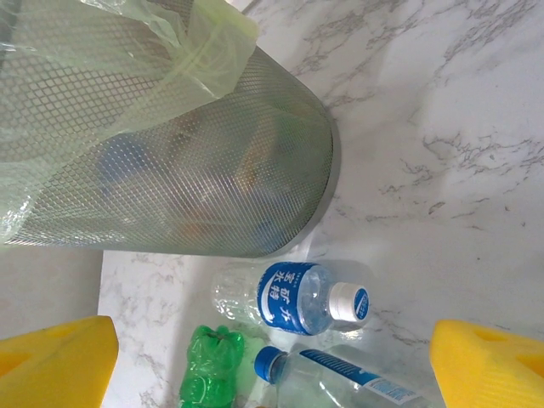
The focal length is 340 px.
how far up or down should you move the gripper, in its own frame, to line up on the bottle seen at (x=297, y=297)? In the end effector's frame, the vertical correction needed to align with the bottle seen at (x=297, y=297) is 0.111 meters down.
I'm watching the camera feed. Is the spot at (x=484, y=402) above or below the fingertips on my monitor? In the camera image, the spot at (x=484, y=402) is below the fingertips.
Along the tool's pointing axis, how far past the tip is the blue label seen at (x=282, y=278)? Roughly 0.170 meters ahead of the tips.
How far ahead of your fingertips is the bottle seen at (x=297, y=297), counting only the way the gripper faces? Still 0.149 meters.
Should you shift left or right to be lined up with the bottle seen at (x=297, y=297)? My answer: right.
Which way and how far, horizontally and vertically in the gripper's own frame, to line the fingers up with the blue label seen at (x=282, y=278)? The gripper should go 0.007 meters right and 0.106 meters down.
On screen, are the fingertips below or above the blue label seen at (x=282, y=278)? In the photo, the fingertips are below the blue label seen at (x=282, y=278).
